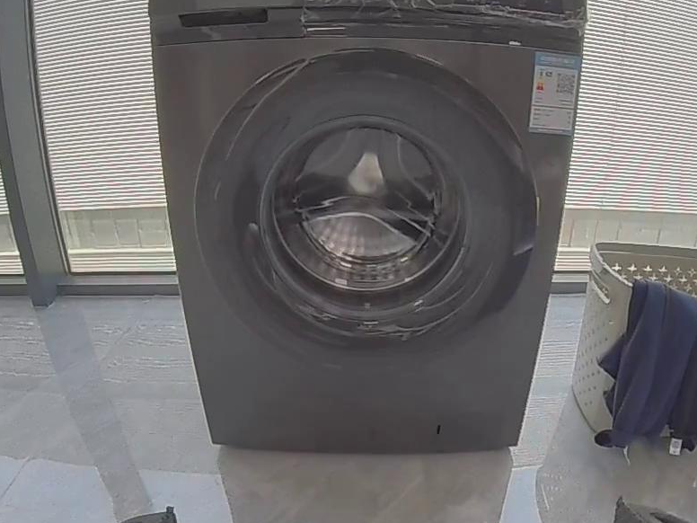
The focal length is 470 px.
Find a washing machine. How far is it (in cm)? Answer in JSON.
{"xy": [365, 112], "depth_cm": 59.2}
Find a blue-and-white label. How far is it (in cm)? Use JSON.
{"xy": [557, 69], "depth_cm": 57.0}
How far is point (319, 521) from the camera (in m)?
0.71
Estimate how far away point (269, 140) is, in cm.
60.4
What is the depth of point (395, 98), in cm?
58.8
